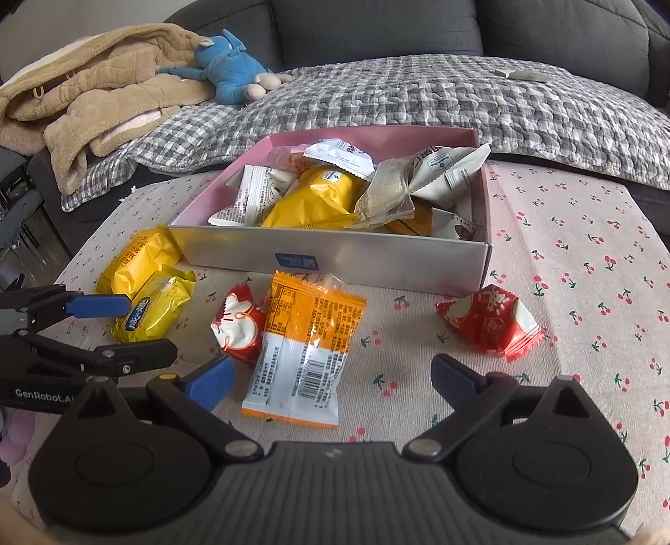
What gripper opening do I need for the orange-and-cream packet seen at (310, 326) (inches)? approximately 1.6 inches
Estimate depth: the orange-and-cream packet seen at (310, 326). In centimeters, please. approximately 15.4 centimeters
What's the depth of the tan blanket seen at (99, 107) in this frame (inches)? approximately 19.9 inches
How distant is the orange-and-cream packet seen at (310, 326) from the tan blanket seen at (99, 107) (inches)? approximately 31.7 inches
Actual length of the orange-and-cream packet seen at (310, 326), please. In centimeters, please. approximately 7.5 centimeters
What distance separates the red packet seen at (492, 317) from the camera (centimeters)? approximately 14.3 centimeters
